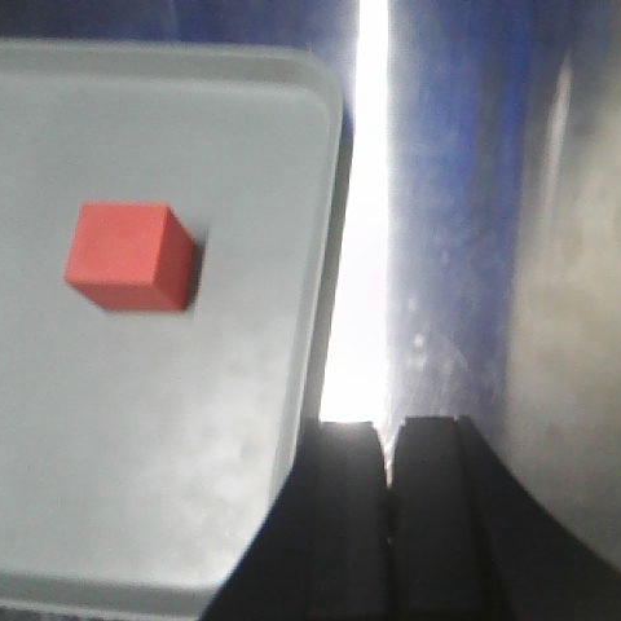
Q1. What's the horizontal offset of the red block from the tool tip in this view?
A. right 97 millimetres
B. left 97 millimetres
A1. B. left 97 millimetres

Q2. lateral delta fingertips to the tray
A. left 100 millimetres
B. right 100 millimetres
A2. A. left 100 millimetres

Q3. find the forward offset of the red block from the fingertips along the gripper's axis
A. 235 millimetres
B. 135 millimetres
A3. B. 135 millimetres

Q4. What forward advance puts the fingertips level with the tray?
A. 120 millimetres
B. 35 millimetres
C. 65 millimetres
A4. A. 120 millimetres

